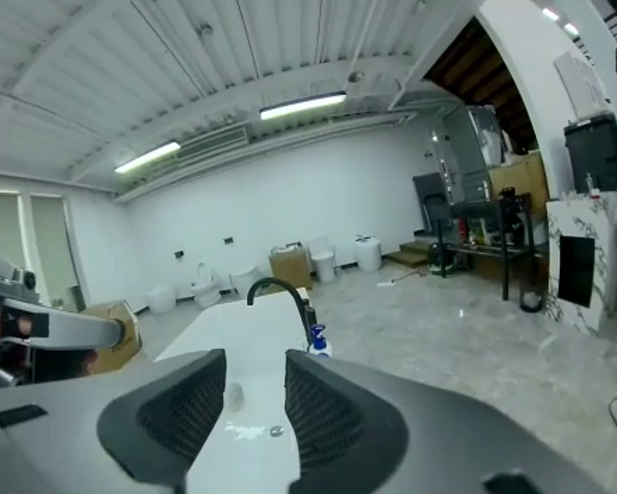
Say whether the spot at [394, 249] sits closer to the lens than the spot at [390, 288] does. Yes or no?
Answer:
no
Quick one: depth of the spot at [344, 218]?
Answer:
It's 13 feet away.
So how far away from us is the spot at [208, 239] in this picture?
Answer:
It's 12 feet away.
